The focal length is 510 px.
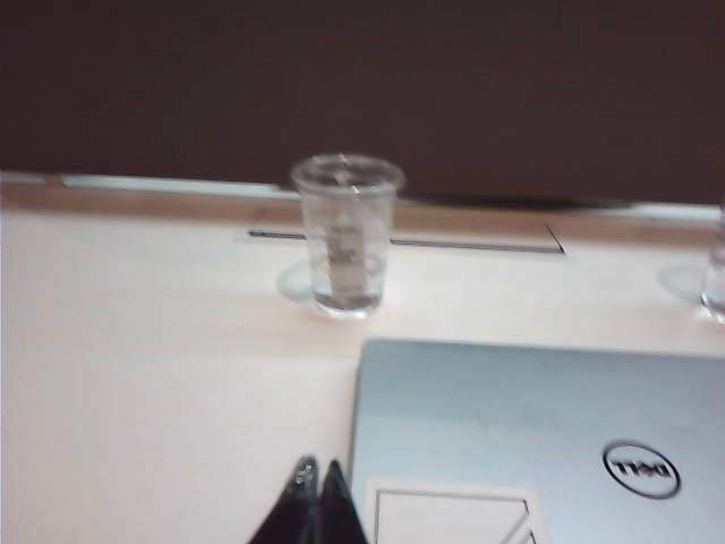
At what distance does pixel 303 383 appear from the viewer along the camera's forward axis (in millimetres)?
379

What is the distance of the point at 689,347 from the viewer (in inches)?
17.21

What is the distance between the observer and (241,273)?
532 mm

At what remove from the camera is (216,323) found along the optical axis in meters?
0.448

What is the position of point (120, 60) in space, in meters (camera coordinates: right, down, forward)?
(-0.309, -0.262, 0.636)

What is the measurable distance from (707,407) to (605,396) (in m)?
0.065

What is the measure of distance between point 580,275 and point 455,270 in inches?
5.23

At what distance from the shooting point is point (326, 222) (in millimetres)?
414

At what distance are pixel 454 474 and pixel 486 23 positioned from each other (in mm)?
506

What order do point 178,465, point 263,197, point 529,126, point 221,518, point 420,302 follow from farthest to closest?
point 263,197, point 529,126, point 420,302, point 178,465, point 221,518

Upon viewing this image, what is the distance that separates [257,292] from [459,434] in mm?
262

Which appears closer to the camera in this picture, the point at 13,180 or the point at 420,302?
the point at 420,302

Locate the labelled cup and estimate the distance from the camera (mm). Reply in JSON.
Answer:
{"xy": [346, 232], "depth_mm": 415}

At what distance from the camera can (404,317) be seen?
1.528ft

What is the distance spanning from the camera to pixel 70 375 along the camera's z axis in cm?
38.0

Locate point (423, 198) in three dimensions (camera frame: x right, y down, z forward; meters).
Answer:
(0.072, -0.106, 0.727)

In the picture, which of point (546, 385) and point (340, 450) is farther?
point (546, 385)

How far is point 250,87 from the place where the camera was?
2.112 ft
